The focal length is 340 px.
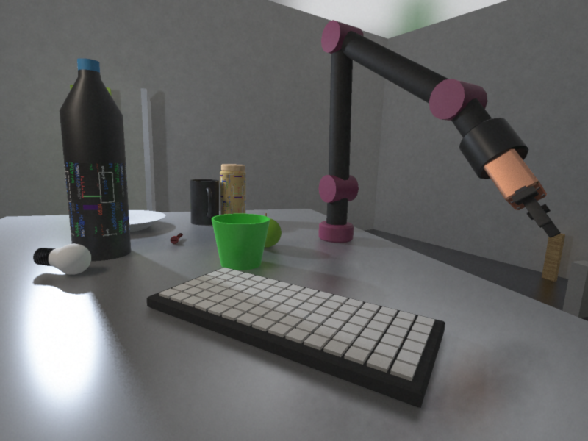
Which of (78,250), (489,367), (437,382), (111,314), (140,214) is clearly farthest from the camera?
(140,214)

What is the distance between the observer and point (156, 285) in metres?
0.460

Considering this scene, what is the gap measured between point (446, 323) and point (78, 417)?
349 mm

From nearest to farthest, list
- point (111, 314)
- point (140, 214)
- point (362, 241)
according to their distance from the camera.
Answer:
point (111, 314) → point (362, 241) → point (140, 214)

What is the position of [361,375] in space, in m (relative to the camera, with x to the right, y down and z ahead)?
(0.052, 0.121, 0.268)

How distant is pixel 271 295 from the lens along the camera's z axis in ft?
1.303

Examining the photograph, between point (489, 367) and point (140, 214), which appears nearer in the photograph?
point (489, 367)

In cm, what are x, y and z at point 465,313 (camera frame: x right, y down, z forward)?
(20.3, 11.0, 40.6)

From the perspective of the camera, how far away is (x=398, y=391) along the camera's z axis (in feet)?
0.833

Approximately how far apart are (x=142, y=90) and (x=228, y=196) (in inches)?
72.14

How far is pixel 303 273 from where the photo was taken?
527 mm

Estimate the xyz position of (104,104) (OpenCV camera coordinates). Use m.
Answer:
(-0.291, -0.179, 0.527)

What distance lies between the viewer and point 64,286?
44.8 cm

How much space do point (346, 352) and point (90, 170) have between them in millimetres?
466

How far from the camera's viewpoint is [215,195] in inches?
33.48

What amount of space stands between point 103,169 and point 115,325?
284 millimetres

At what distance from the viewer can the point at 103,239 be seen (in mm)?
550

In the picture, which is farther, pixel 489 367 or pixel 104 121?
pixel 104 121

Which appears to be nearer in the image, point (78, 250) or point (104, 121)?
point (78, 250)

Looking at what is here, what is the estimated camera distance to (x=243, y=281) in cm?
43.7

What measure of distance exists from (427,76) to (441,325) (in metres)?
0.388

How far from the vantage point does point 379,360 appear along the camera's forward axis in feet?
0.910

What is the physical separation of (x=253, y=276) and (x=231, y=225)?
88 millimetres
